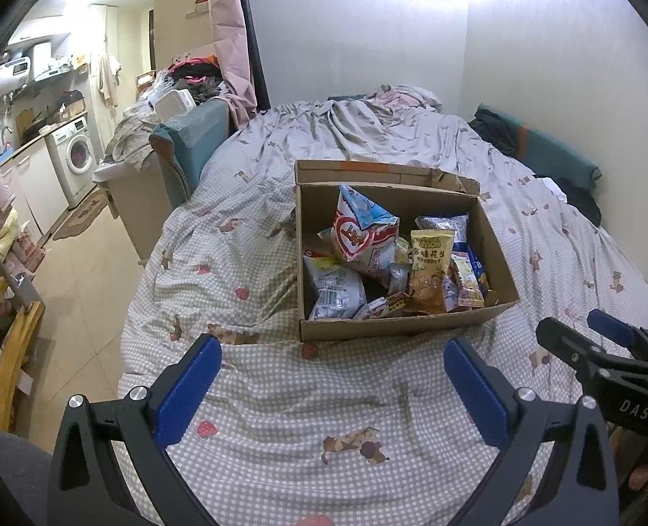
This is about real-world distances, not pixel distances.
What distance is there between point (470, 365) and point (385, 60)? No need to be exact. Tell me briefly.
~73 inches
Can you tell how far point (164, 204) is from the camera? No need to be exact. Answer in a sentence.
It's about 28 inches away.
Depth of point (226, 332) from the viewer? No need to be exact. Tell me briefly.
Approximately 12 inches.
How much is the distance from point (197, 289) to point (164, 204)? No need to be exact. Tell me briefly.
Looks like 21 inches.
What's the camera's distance to point (385, 60)? No need to be exact. Tell me briefly.
About 51 inches.
I want to know how far point (197, 289) is from the camera. No need to be exact. Tell me briefly.
Approximately 15 inches.
How far away from the viewer does point (210, 126) sit? No need to be exact. Tell me briefly.
24 inches or so.
